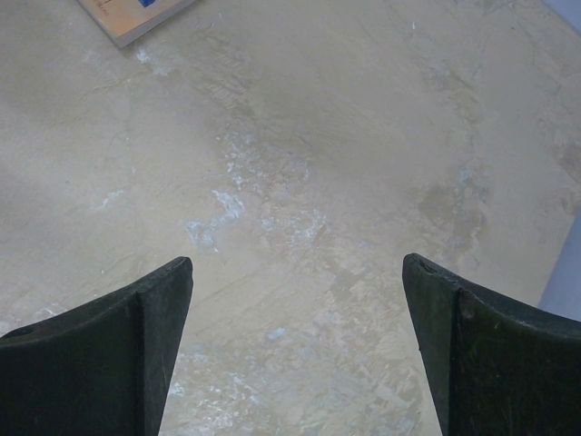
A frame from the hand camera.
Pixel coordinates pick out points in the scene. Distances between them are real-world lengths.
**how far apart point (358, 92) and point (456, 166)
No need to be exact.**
Looks like 13 cm.

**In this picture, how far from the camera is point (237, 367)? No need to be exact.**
The depth is 32 cm.

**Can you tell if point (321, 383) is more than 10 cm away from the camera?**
yep

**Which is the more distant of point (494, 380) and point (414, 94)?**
It's point (414, 94).

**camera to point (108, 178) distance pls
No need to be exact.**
About 30 cm.

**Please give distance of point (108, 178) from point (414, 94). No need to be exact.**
Somewhere around 31 cm.

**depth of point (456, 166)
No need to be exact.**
38 cm, roughly.

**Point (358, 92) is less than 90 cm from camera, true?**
yep

